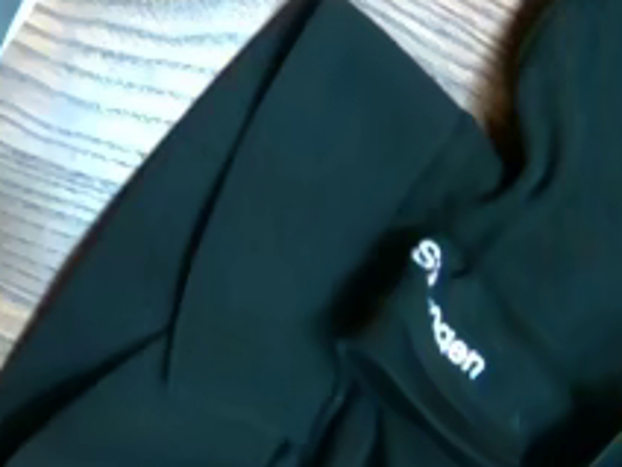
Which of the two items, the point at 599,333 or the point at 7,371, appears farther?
the point at 599,333

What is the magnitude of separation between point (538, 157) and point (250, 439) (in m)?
0.128

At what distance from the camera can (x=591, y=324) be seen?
0.346 meters

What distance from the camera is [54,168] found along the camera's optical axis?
28.0cm

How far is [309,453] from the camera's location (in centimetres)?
30.6

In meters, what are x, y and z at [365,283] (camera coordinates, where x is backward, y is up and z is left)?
(-0.314, -0.016, -0.016)

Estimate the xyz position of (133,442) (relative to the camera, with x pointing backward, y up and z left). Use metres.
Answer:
(-0.284, -0.063, 0.054)

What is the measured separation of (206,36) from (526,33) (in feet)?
0.347

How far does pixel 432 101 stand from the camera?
1.033ft

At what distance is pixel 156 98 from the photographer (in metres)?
0.290

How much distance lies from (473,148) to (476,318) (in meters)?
0.054

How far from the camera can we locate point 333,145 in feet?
0.998

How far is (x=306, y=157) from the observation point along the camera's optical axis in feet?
0.990

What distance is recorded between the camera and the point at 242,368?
0.301 metres

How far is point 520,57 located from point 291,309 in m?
0.109

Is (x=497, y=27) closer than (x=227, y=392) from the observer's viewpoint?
No

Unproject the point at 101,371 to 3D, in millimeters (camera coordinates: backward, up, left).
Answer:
(-288, -43, 65)

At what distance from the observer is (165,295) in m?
0.293

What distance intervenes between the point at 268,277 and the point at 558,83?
0.364 ft

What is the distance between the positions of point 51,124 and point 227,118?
0.178 feet
